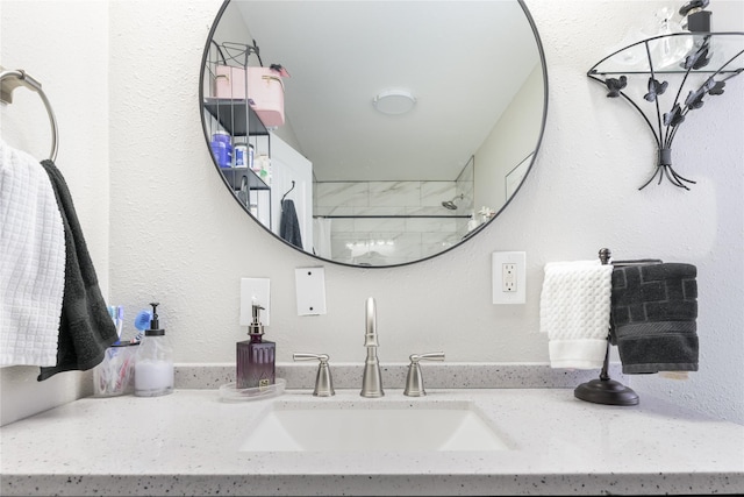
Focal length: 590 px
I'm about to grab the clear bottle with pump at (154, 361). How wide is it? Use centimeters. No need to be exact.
8 cm wide.
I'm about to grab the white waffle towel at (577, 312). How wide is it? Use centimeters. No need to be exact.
roughly 14 cm
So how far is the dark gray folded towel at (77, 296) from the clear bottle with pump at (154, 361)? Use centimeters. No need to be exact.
I get 24 cm.
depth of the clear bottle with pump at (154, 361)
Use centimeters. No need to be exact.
127 cm, roughly.
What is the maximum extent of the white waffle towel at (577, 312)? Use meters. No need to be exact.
Around 0.22 m long.
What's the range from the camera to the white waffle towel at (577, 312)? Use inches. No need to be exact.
The depth is 47 in.
